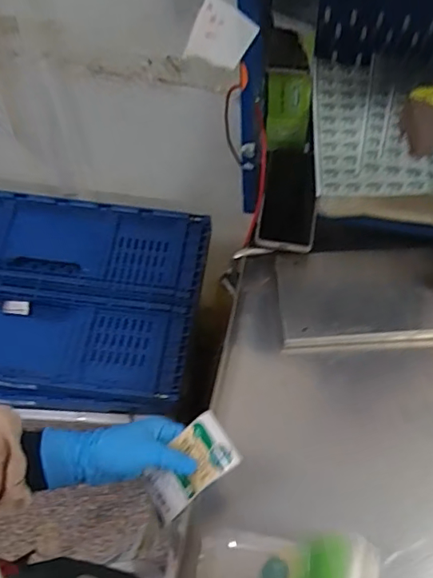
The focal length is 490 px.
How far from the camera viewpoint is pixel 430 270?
0.711m

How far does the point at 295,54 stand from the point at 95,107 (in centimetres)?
43.2

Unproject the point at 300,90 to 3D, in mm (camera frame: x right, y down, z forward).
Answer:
(118, -238, 728)

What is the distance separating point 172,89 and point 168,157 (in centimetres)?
14.2

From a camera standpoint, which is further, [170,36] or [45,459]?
[170,36]

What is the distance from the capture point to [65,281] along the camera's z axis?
3.253 feet

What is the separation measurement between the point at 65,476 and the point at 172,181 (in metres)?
0.712

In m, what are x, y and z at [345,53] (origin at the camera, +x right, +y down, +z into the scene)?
(0.187, -0.303, 0.780)

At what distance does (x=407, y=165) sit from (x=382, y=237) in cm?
9.7

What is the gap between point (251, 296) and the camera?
0.786 m

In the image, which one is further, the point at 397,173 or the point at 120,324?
the point at 120,324

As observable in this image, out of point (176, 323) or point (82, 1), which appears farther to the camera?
point (176, 323)

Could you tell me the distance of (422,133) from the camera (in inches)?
18.75

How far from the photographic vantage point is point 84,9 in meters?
0.848

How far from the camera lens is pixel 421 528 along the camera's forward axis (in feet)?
1.728

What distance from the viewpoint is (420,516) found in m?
0.537

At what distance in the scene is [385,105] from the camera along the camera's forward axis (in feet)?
2.395

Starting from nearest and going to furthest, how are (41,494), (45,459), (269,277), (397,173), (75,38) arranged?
1. (45,459)
2. (397,173)
3. (269,277)
4. (75,38)
5. (41,494)

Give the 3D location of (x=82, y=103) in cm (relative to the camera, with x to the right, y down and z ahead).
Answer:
(-22.0, -28.7, 98.9)

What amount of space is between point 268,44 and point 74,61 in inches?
14.56

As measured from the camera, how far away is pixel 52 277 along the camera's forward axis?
3.289ft

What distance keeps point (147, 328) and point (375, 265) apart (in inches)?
16.78

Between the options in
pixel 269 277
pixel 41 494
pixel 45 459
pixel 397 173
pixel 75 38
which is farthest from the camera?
pixel 41 494
